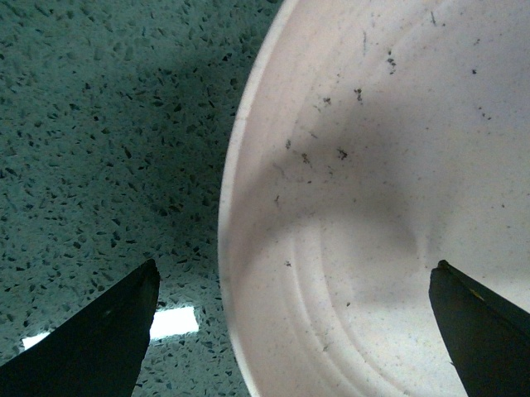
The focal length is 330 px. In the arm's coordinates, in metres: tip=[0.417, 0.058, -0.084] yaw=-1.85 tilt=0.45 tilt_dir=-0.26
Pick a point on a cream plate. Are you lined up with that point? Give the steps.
Cream plate: at (378, 160)
Spot straight below the gripper: (293, 271)
Offset right in the picture ≈ 0.027 m
Offset up in the picture ≈ 0.035 m
Picture right, in the arm's axes = (cos(yaw), sin(yaw)) = (cos(-1.85), sin(-1.85)) = (-0.276, -0.961)
Picture up, in the arm's axes = (-sin(yaw), cos(yaw)) = (0.961, -0.276)
Move = offset right × picture right + offset up × picture up = 0.027 × (-0.276, -0.961) + 0.035 × (0.961, -0.276) = (0.026, -0.036) m
Target = tip + move = (0.417, 0.058) + (0.026, -0.036) = (0.443, 0.022) m
Length of the move = √(0.026² + (-0.036)²) = 0.044 m
Lined up (within 0.02 m)? 0.044 ≥ 0.02, so no
